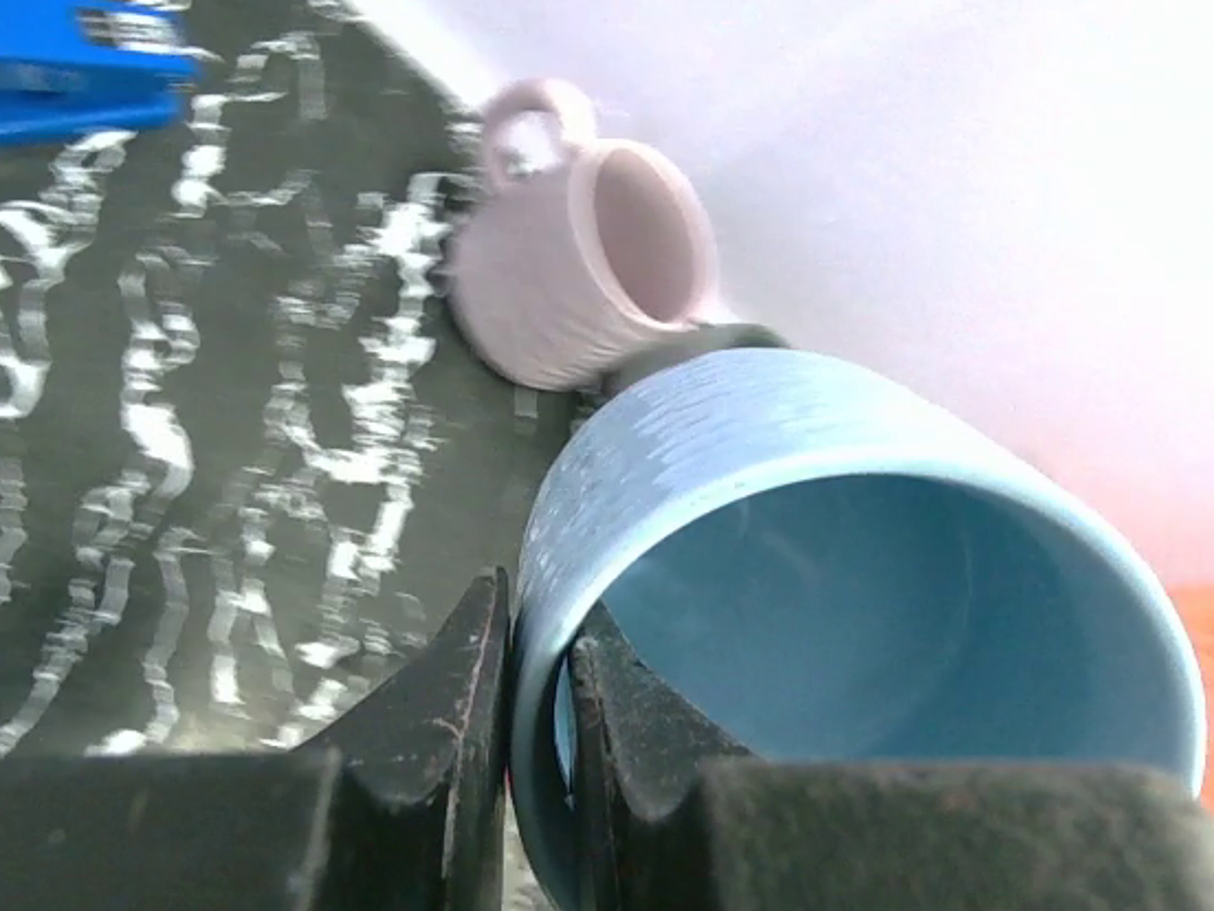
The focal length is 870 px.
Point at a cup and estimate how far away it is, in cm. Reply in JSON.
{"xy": [583, 260], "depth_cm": 36.2}
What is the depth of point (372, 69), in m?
0.41
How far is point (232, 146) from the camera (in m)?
0.35
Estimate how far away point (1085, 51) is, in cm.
38.6
